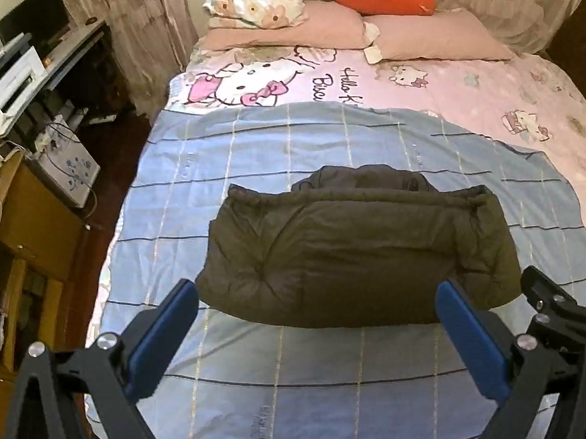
- less depth (the large brown puffer jacket vs the pink patterned cover located at (522, 101)): The large brown puffer jacket
- the light blue checked sheet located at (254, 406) depth: 417 mm
- width of the large brown puffer jacket in scene: 287 mm
